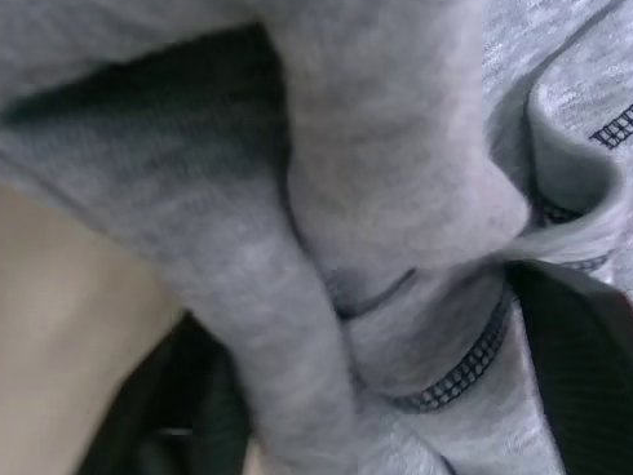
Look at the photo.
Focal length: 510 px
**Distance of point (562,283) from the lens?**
About 76 mm.

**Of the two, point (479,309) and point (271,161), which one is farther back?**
Point (479,309).

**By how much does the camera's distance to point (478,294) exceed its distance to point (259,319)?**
About 29 mm.

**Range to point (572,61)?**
About 99 mm.

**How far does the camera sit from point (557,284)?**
About 77 mm.

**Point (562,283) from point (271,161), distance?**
About 47 mm.

